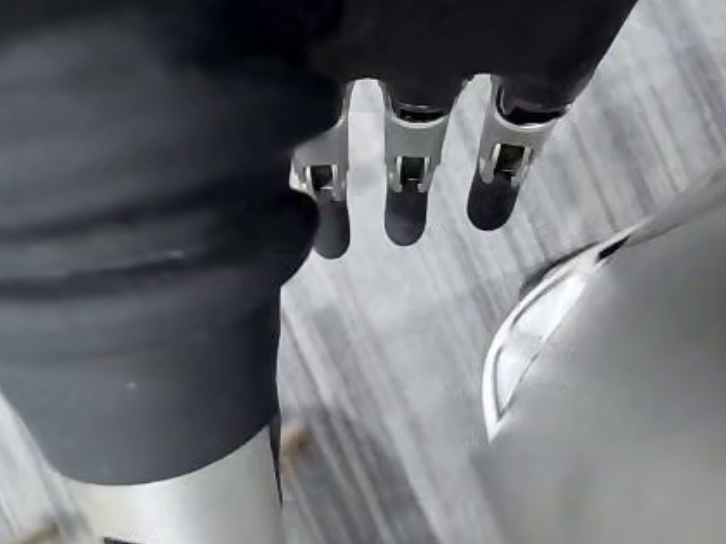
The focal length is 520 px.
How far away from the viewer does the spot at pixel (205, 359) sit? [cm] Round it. 6 centimetres.
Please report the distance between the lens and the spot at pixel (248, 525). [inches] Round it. 3 inches.
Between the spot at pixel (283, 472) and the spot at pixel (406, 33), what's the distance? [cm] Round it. 63 centimetres.
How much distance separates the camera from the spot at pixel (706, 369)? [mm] 159 millimetres.
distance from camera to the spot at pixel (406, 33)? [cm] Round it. 6 centimetres.
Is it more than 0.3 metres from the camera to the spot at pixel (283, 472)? Yes.
